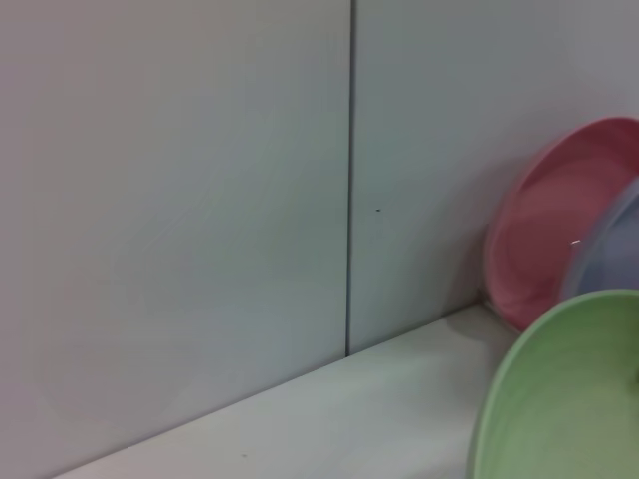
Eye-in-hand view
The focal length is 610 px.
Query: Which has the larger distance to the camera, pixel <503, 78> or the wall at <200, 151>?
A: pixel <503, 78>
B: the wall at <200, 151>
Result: A
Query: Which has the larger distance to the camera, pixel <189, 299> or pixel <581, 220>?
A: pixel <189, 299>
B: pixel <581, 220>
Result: B
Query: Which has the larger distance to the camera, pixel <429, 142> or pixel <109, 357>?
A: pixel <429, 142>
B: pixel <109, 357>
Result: A
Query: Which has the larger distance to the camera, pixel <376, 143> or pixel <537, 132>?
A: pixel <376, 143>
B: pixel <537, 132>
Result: B
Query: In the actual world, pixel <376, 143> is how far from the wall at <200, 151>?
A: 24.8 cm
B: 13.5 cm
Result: B
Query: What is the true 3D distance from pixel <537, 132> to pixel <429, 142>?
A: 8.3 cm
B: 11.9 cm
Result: B
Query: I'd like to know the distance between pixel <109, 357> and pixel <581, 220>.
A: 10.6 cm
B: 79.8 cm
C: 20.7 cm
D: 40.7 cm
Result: D
